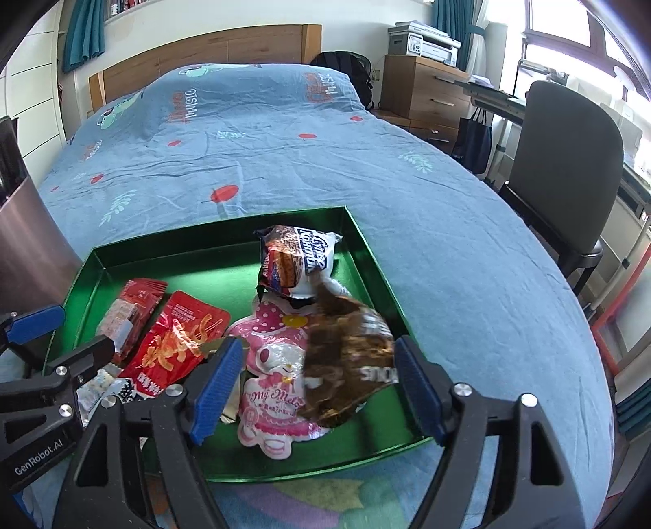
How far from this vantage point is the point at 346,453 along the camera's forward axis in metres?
0.12

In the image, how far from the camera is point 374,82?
4.332 feet

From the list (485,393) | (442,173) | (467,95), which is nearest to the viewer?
(485,393)

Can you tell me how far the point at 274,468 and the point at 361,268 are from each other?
0.555ft

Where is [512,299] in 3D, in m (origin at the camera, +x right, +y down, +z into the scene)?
(0.187, 0.026, 0.188)

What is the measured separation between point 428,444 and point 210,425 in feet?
0.42

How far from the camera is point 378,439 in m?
0.12

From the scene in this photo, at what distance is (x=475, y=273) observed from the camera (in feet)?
0.70

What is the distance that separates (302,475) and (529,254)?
1.130 feet

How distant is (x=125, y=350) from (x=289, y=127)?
0.63 meters

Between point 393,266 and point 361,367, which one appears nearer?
point 361,367

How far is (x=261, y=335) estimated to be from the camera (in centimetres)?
16.3

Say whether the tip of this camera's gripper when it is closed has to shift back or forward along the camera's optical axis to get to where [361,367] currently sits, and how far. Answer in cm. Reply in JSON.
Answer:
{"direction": "back", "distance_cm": 2.5}

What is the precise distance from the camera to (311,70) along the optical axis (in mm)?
794

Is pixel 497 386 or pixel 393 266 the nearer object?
pixel 497 386

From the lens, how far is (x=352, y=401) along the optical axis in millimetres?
101

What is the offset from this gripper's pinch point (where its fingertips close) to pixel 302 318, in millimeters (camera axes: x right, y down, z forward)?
(-12, -4, 50)

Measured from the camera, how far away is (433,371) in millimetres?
79

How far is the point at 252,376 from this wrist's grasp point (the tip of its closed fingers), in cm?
5.4

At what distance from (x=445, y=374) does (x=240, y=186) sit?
0.34 metres

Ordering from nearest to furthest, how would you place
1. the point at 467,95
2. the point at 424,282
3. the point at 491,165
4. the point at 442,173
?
the point at 424,282 < the point at 442,173 < the point at 467,95 < the point at 491,165

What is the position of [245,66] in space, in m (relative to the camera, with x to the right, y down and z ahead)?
(-0.303, -0.862, 0.753)

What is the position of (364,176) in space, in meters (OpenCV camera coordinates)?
(0.070, -0.146, 0.356)

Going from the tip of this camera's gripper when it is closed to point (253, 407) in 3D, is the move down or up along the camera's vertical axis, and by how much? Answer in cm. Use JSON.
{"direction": "down", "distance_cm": 4.4}

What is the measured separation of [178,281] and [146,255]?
0.206 ft

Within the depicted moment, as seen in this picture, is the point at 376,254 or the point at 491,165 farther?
the point at 491,165

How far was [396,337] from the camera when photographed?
160 mm
